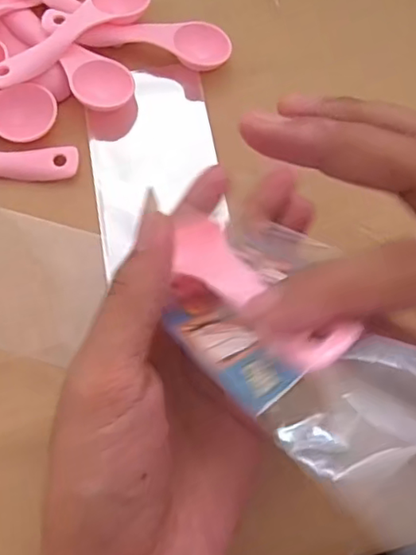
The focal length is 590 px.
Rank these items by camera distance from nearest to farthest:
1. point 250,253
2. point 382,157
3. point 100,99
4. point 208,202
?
point 382,157 → point 250,253 → point 208,202 → point 100,99

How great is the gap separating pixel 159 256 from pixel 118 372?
42 millimetres

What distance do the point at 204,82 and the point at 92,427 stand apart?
22.4cm

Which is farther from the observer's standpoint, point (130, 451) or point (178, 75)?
point (178, 75)

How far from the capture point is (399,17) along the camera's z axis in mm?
358

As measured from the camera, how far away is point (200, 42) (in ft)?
1.11

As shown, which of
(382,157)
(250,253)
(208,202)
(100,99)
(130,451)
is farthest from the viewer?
(100,99)

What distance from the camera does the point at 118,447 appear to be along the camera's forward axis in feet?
0.66

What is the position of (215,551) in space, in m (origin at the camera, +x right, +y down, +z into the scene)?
(0.002, 0.095, 0.225)

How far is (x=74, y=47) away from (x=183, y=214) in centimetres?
13.7

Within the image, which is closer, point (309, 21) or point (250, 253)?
point (250, 253)

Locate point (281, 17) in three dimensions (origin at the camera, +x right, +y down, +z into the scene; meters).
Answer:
(0.047, -0.166, 0.356)

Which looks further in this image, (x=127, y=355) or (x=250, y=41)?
(x=250, y=41)

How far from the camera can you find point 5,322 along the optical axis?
0.30 m

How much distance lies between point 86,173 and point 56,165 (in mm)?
17

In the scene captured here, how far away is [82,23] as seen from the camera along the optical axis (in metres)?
0.33

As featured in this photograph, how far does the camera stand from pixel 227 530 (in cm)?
22.9

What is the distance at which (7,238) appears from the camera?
319 mm

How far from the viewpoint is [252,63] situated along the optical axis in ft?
1.14

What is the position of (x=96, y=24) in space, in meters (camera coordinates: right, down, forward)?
(-0.067, -0.152, 0.335)

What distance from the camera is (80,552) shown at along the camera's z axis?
20.1 cm

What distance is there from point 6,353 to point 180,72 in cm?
19.1

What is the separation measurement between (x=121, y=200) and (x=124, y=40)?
3.95 inches
